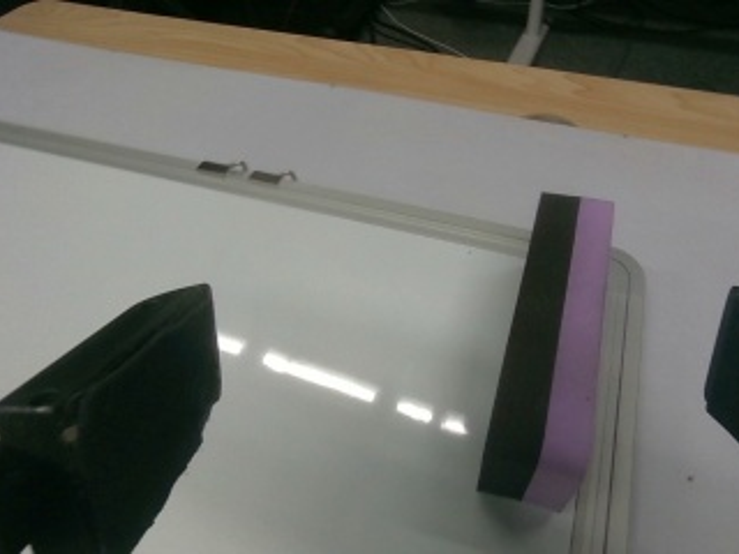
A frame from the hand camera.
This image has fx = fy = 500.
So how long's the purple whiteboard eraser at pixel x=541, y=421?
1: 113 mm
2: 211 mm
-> 1: 113 mm
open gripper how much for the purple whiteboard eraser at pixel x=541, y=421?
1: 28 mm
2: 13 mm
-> 1: 28 mm
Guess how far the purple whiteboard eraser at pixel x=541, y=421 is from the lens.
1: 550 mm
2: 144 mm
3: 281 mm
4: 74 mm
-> 2: 144 mm
